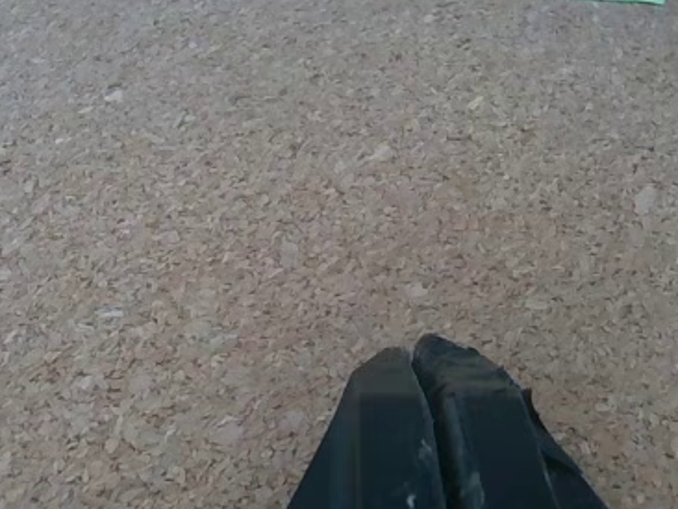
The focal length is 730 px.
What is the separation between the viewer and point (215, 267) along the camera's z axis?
4.87 inches

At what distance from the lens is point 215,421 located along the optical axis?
0.104 m

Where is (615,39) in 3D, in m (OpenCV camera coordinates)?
(0.062, -0.048, 0.165)

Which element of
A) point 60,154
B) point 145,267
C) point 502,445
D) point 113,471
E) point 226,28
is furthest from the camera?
point 226,28

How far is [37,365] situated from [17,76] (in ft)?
0.276

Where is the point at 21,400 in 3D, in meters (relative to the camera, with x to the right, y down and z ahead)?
(-0.047, 0.022, 0.108)

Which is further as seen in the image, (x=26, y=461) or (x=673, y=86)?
(x=673, y=86)

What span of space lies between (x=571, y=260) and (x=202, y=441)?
0.066 m

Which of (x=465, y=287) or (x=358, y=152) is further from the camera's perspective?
(x=358, y=152)

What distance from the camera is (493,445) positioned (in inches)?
2.78

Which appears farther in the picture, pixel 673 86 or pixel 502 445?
pixel 673 86

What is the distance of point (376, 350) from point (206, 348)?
2.6 centimetres

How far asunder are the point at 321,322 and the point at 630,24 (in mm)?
109

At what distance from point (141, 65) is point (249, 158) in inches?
1.71

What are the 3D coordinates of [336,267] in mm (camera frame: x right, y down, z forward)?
(0, 2, 122)

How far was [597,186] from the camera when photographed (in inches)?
5.18

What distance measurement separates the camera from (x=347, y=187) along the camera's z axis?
135 mm

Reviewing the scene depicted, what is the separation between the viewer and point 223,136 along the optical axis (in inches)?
5.83

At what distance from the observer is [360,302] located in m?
0.117

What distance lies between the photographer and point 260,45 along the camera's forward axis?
17.1 cm

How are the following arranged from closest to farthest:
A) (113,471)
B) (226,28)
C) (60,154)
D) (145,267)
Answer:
(113,471) < (145,267) < (60,154) < (226,28)

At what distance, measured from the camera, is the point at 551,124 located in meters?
0.145

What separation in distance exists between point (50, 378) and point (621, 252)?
0.307 ft
